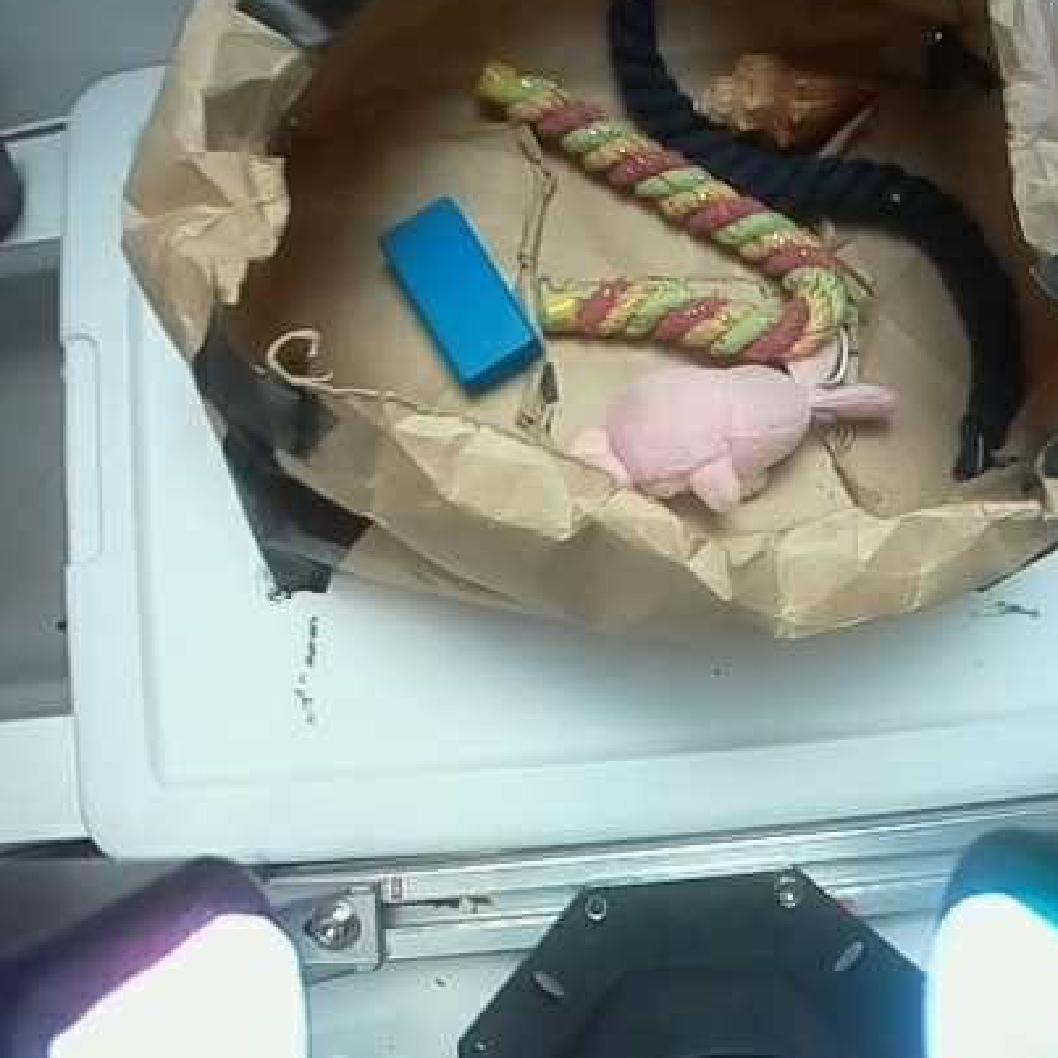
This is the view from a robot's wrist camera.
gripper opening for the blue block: 3 centimeters
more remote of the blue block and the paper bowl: the blue block
